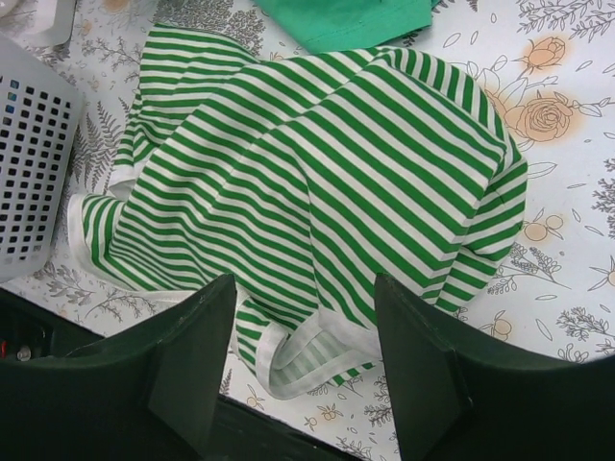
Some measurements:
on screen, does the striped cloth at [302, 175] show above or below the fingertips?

Above.

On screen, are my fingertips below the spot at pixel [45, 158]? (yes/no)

Yes.

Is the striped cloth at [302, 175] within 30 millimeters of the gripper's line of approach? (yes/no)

Yes.

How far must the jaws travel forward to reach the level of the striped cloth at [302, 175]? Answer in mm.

78

